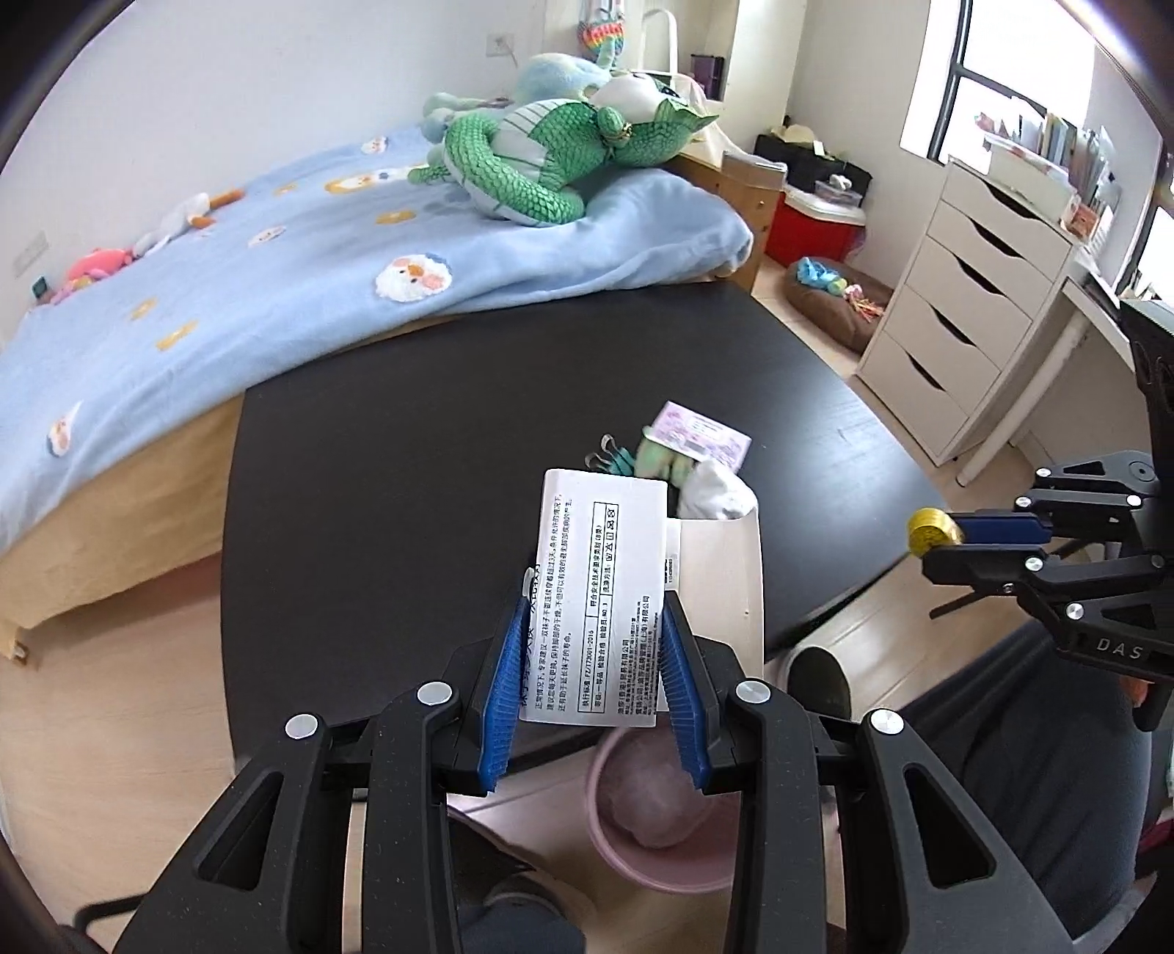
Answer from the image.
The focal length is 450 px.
<question>how wide is the white printed paper tag at <599, 595>, more than 2 inches? Return a boolean.</question>
<answer>False</answer>
<question>Kindly provide the distance between the white printed paper tag at <599, 595> and the pink bin at <661, 808>. Say it as you would aloud.</question>
<answer>Twenty inches.</answer>
<question>Which of these is closer to the viewer: the white printed paper tag at <599, 595> or the pink bin at <661, 808>?</question>
<answer>The white printed paper tag.</answer>
